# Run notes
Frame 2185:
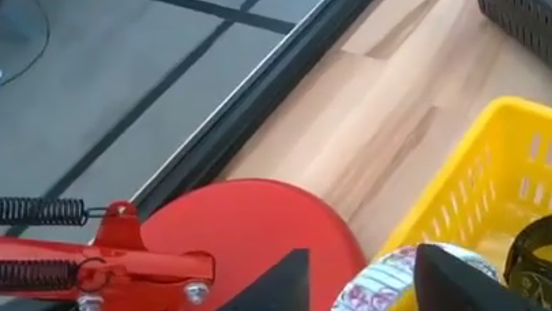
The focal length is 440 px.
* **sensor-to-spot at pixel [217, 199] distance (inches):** 9.4
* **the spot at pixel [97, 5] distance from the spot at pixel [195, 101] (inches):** 50.8
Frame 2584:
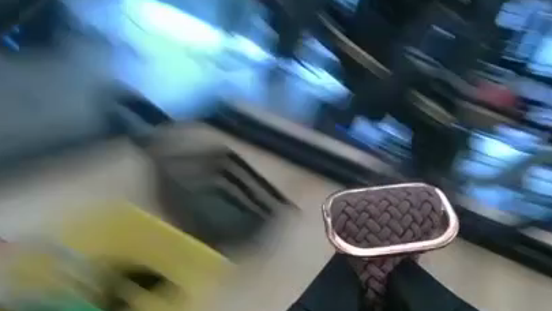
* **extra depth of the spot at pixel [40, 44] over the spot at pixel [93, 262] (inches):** 125.5
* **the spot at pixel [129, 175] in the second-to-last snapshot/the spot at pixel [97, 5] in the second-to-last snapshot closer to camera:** spot at pixel [129, 175] in the second-to-last snapshot
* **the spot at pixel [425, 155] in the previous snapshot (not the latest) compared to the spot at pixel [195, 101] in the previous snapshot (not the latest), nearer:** spot at pixel [425, 155] in the previous snapshot (not the latest)
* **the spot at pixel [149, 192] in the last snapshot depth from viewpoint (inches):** 20.3
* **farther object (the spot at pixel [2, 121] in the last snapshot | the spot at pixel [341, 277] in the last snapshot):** spot at pixel [2, 121] in the last snapshot
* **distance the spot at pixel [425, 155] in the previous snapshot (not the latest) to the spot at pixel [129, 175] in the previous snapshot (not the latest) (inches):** 61.0
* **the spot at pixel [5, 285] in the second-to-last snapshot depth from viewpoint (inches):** 5.5
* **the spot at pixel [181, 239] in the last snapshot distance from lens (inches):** 14.1
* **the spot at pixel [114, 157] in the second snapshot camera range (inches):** 22.3
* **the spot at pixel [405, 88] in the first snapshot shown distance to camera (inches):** 11.0
